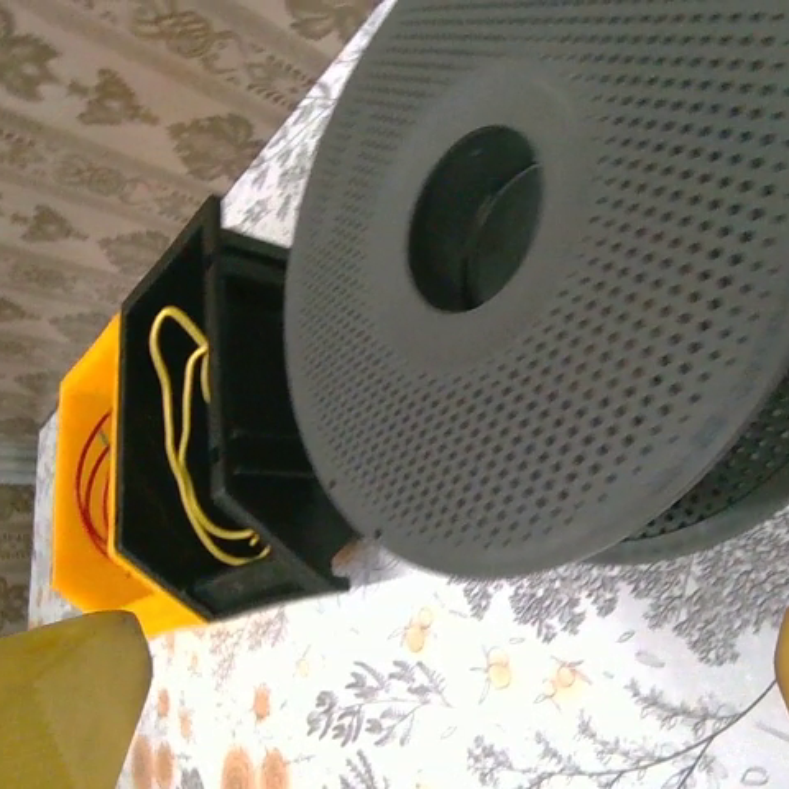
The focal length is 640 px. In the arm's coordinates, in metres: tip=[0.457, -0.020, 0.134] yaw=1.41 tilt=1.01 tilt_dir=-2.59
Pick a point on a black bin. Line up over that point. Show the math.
Black bin: pixel (276, 574)
Spot straight below the gripper: (772, 598)
Error right in the picture ≈ -0.197 m
Error up in the picture ≈ 0.008 m
Picture right, in the arm's axes = (cos(yaw), sin(yaw)) = (cos(1.41), sin(1.41)) = (0.160, 0.987)
Picture up, in the arm's axes = (-sin(yaw), cos(yaw)) = (-0.987, 0.160)
Move = error right × picture right + error up × picture up = -0.197 × (0.160, 0.987) + 0.008 × (-0.987, 0.160) = (-0.039, -0.193) m
Goal = tip + move = (0.457, -0.020) + (-0.039, -0.193) = (0.418, -0.213) m
Length of the move = √((-0.039)² + (-0.193)²) = 0.197 m
Lined up before the move (within 0.02 m)? 0.197 ≥ 0.02, so no
